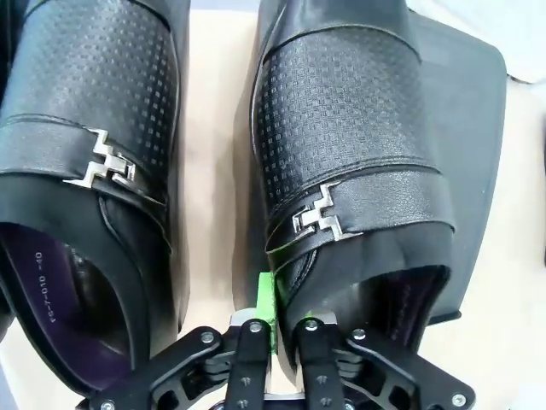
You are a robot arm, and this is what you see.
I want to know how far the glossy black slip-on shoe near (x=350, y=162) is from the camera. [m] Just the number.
0.121
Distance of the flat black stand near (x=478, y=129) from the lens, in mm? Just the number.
201
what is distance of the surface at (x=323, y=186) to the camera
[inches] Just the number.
4.8
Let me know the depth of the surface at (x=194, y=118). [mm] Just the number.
262
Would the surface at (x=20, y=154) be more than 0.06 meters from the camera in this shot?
Yes
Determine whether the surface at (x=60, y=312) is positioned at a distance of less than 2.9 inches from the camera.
No
